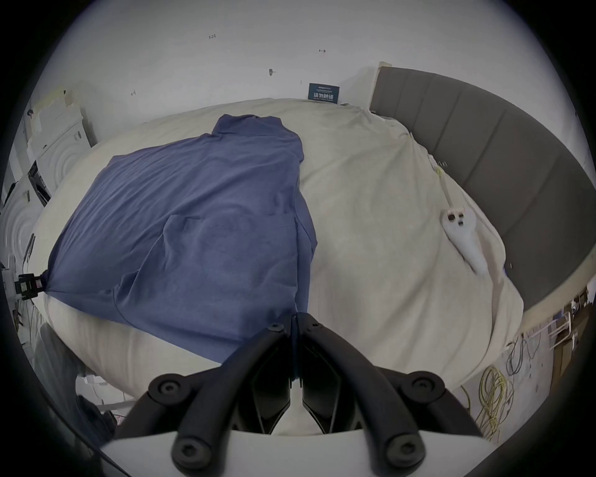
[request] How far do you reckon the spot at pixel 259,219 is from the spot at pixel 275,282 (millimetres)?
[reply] 88mm
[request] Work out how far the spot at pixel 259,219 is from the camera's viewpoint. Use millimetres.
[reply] 221mm
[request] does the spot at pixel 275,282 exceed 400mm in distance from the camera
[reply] no
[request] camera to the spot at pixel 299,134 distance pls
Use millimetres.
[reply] 410mm
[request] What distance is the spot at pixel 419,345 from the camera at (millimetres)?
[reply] 143mm
